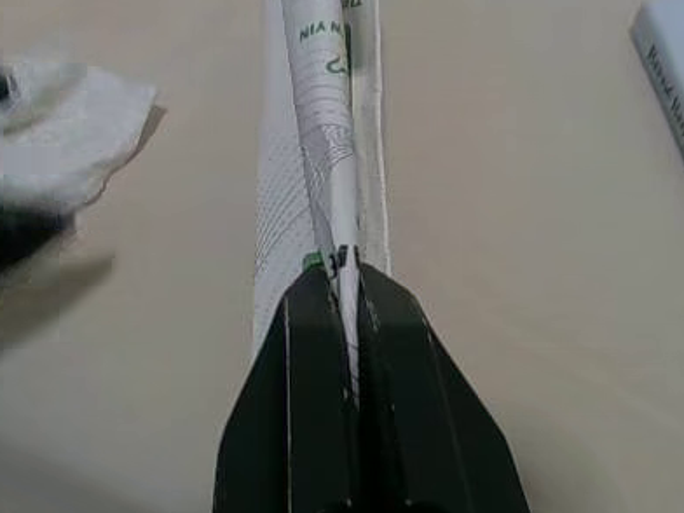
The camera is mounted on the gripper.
Query: Depth-wise, which is further back, the wrapper at [318, 46] or the surface at [110, 56]?
Result: The surface at [110, 56].
Query: How far is the surface at [154, 454] from where the picture was taken in m?
Result: 0.161 m.
Query: What is the distance between the camera and the surface at [140, 400] in m?
Result: 0.166 m.
Query: The surface at [112, 212] is how far from the camera in m?
Result: 0.191 m.
Query: So is the surface at [60, 180] further from the camera than 0.3 m, would you say?
Result: No.
